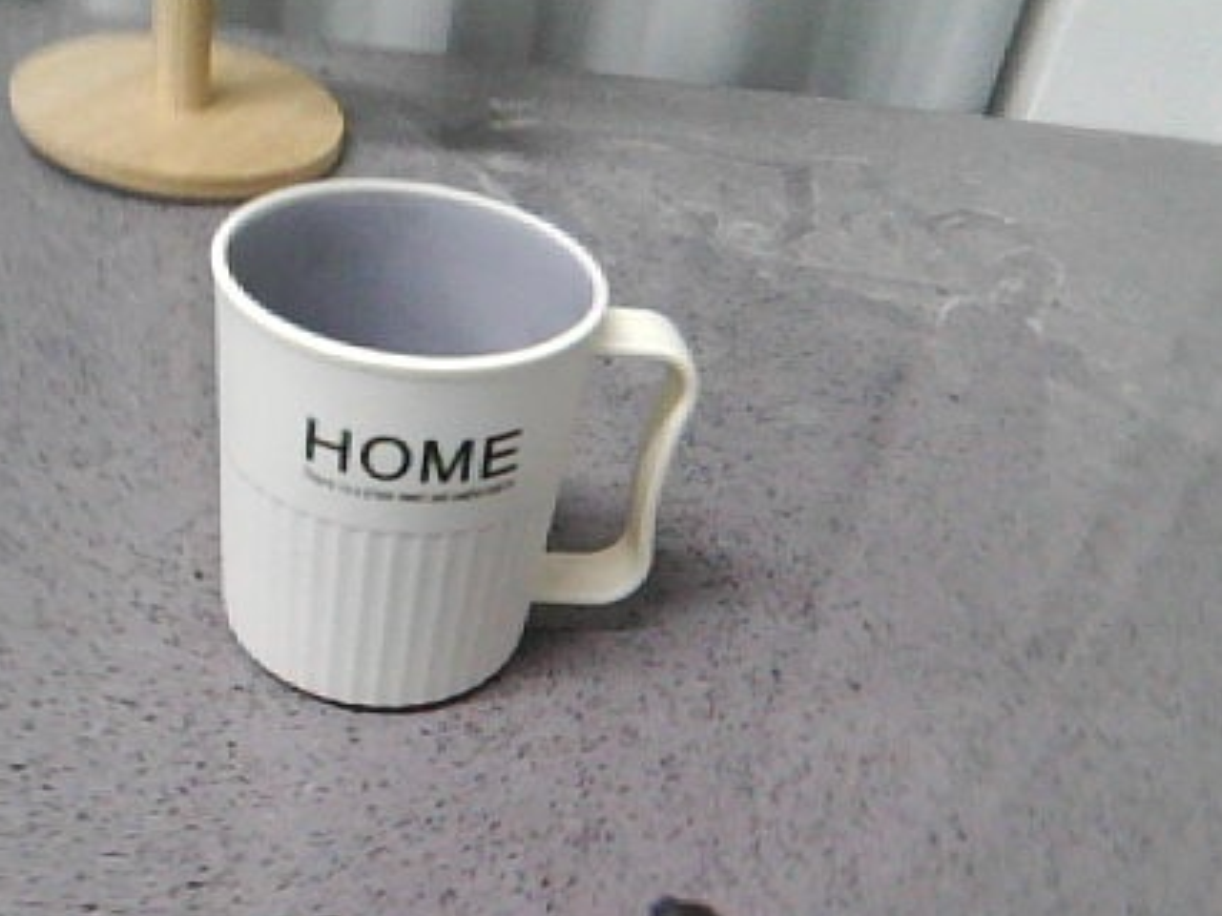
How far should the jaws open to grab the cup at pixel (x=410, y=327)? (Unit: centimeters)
Roughly 10.4 cm.

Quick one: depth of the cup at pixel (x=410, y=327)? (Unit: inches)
Roughly 13.4 in from the viewpoint.

